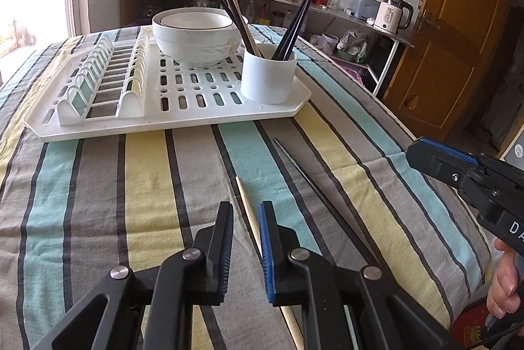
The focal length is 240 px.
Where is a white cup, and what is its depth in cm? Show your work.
Location: (266, 80)
Edges: (242, 70), (293, 77)
Apparent size = √((293 - 242)² + (77 - 70)²) = 51 px
Real size ≈ 6.4 cm
Depth = focal length · real size / apparent size = 240 · 6.4 / 51 = 30.1 cm
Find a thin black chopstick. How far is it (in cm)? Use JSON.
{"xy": [239, 21], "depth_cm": 25.9}
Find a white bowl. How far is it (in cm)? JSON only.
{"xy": [194, 47], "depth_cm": 30.6}
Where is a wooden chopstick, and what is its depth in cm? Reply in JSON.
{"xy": [288, 314], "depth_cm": 13.3}
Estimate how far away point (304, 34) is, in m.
1.543
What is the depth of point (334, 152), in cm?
27.1
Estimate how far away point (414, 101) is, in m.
1.396
